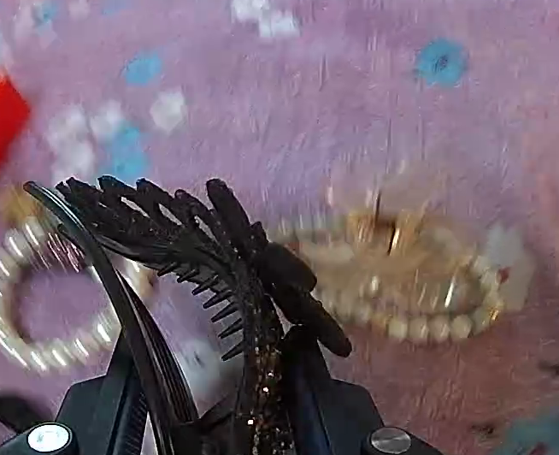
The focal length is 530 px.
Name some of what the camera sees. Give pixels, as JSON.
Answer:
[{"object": "black comb-toothed hair clip", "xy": [214, 289]}, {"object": "pearl bracelet", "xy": [43, 298]}]

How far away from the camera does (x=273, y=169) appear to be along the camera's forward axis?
0.623 ft

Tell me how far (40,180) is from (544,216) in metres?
0.213

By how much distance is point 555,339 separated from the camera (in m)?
0.123

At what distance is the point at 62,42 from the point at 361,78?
22.6 centimetres

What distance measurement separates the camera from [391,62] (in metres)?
0.207

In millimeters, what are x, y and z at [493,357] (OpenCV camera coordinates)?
(56, 34, 127)

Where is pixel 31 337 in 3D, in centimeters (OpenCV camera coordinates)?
(-9.0, 4.1, 17.5)

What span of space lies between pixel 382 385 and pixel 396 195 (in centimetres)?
6.3

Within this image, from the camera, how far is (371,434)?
7.9 centimetres

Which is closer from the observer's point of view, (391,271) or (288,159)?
(391,271)

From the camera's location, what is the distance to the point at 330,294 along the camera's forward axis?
15.2 centimetres

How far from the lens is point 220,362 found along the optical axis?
14.9 cm

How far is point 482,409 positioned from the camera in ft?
0.392

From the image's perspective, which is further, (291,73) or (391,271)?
(291,73)

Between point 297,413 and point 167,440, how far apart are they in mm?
26

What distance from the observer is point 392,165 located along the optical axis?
0.573ft

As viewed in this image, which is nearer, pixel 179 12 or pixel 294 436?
pixel 294 436
